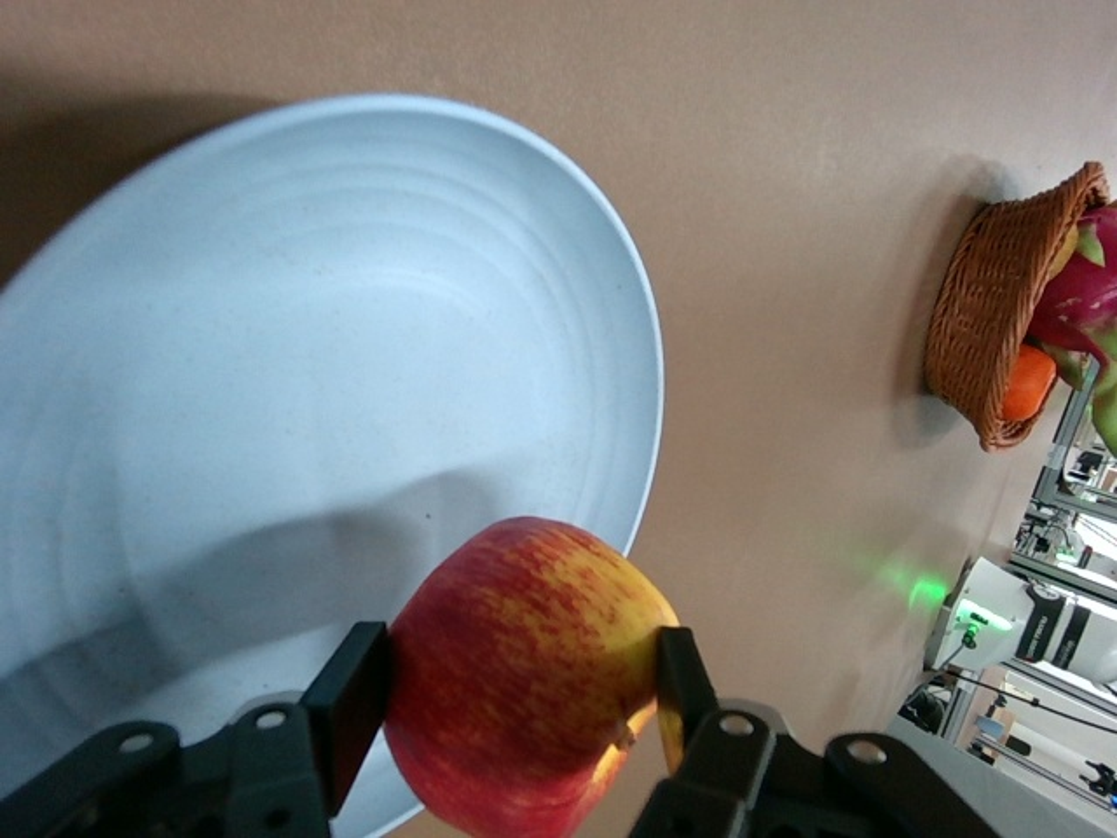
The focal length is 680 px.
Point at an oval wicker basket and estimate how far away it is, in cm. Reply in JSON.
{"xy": [1009, 243], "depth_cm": 50.7}
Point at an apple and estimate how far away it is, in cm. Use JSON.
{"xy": [520, 699], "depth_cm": 13.0}
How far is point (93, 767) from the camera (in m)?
0.10
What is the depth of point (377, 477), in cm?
18.4
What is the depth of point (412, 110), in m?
0.13
